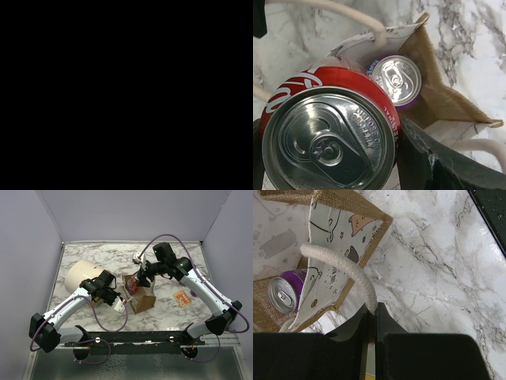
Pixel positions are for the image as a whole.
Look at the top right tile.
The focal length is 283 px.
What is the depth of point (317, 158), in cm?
11.6
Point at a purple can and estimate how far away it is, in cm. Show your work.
Position in the image: (397, 80)
Endpoints: (383, 58), (416, 98)
Apparent size = sqrt((416 - 383)**2 + (98 - 58)**2) = 52 px
Real size ~ 5.4 cm
Distance from the camera = focal length * real size / apparent size = 283 * 5.4 / 52 = 29.4 cm
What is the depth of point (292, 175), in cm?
11.9
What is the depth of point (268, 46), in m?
0.414
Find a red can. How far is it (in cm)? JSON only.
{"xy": [329, 155], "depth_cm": 11.6}
